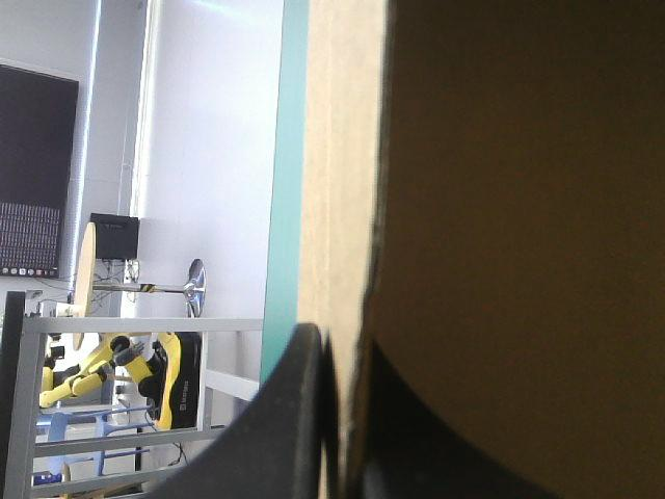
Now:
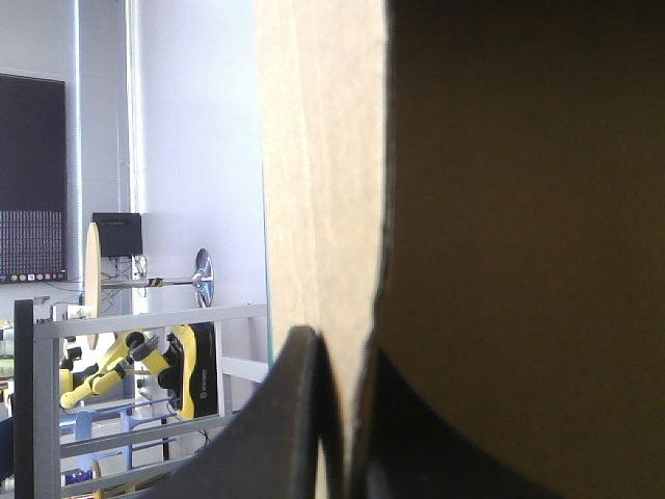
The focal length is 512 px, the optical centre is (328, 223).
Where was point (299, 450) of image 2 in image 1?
on the gripper
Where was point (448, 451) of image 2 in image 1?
on the gripper
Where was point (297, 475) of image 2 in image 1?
on the gripper
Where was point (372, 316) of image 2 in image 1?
moved
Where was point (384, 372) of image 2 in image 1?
on the gripper
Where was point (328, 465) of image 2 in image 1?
moved
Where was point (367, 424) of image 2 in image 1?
on the gripper
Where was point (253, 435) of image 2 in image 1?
on the gripper
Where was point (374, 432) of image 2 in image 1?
on the gripper
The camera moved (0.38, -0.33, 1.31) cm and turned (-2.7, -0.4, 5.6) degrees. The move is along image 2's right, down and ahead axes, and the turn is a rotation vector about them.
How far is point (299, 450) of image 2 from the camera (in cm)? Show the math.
Same point in image 1: it moves with the camera, so can't triangulate
Depth: about 6.9 cm
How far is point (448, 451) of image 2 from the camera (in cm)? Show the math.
Same point in image 1: it moves with the camera, so can't triangulate
Depth: about 6.8 cm
